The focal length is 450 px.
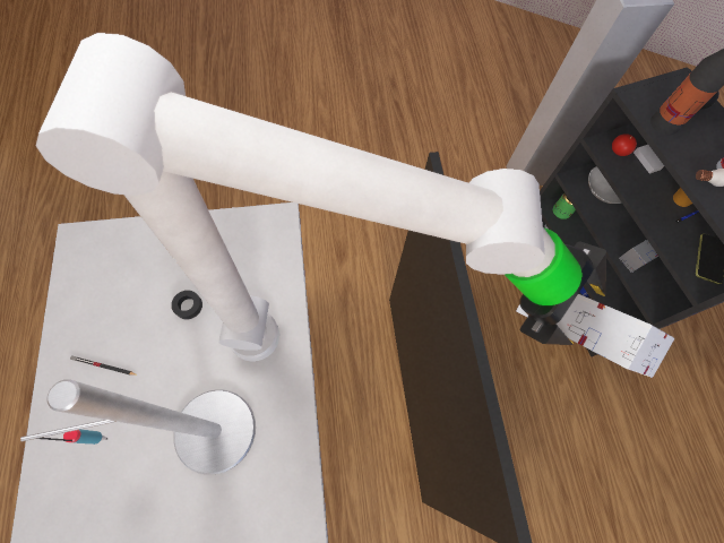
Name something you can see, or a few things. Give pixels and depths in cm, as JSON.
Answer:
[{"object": "marker", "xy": [84, 437], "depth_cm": 59.3}, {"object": "box", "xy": [614, 335], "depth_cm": 58.5}]

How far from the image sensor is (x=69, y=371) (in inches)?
34.45

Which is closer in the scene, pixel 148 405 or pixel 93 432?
pixel 148 405

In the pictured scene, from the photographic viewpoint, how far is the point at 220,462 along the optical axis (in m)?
0.808

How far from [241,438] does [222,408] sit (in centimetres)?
6.7

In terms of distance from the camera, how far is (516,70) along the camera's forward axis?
2347 millimetres

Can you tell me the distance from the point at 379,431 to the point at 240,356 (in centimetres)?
91.2

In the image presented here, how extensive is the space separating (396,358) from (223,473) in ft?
3.268

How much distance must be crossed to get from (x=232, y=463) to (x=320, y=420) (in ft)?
2.794

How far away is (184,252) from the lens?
475 mm

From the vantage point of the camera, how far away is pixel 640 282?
1451 millimetres

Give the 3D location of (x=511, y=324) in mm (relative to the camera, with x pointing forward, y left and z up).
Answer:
(1801, -604, -212)

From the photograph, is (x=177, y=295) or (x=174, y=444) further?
(x=177, y=295)

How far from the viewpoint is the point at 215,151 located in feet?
1.087

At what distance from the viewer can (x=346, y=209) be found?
1.279ft

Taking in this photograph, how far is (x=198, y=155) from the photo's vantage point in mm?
330

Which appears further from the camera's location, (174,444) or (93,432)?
(174,444)

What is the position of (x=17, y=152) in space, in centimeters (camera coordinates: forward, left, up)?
(204.2, 157.3, 54.5)
